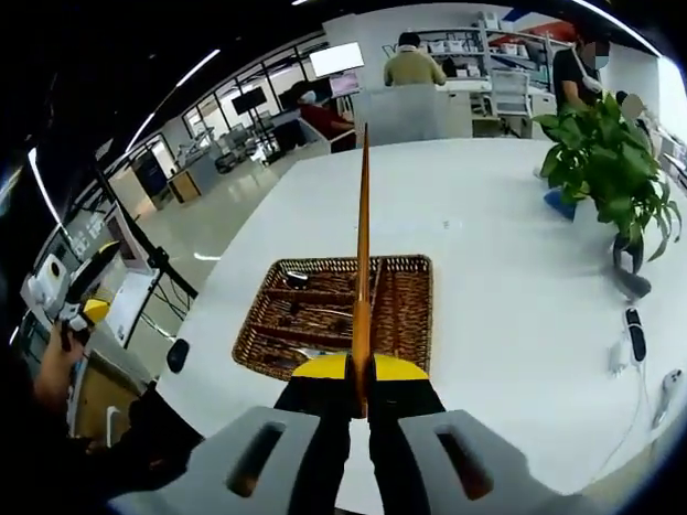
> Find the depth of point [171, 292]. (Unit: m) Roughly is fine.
About 2.28 m from the camera.
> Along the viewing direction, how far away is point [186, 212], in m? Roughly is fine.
It's roughly 4.16 m from the lens.
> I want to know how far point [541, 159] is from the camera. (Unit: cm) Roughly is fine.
57 cm or so.
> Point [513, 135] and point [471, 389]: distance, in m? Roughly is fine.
Looks like 3.32 m.
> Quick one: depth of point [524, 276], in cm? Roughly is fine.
That's 35 cm.
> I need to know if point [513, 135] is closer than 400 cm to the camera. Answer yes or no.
Yes.
